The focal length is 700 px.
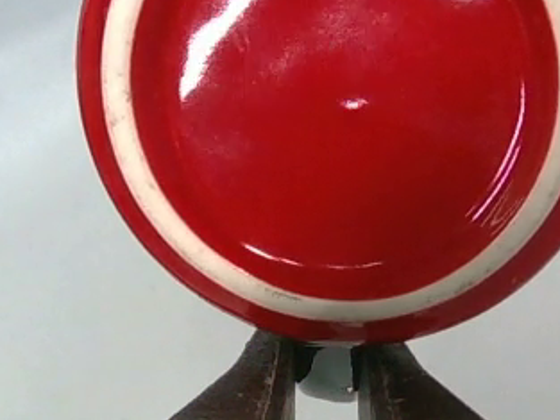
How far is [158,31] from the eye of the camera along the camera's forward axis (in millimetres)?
106

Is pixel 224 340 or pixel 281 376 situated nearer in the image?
pixel 281 376

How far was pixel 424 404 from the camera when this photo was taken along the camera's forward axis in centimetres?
9.0

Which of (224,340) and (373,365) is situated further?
(224,340)

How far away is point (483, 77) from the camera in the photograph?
0.324 feet

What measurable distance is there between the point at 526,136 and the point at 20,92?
0.618m

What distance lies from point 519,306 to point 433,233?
1.430ft

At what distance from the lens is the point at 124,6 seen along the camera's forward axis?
10.3 cm

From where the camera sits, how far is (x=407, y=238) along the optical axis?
0.341ft

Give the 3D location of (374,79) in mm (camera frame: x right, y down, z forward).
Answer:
(14, -19, 102)

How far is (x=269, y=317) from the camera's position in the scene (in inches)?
4.34

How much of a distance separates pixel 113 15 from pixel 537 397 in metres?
0.442

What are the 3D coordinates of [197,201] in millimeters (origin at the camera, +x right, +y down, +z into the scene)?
(-12, -1, 109)

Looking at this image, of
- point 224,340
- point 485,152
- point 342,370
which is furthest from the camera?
point 224,340

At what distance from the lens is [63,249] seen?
553 mm

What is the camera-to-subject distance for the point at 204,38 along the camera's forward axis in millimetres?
105

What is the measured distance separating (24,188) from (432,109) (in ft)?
1.767

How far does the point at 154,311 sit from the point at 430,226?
17.18 inches

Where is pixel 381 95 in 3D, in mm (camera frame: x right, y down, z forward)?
(15, -17, 102)

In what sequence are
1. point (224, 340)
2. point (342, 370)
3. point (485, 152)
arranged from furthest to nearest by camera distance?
point (224, 340) > point (342, 370) > point (485, 152)

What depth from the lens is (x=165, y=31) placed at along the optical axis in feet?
0.347

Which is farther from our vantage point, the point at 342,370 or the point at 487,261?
the point at 342,370
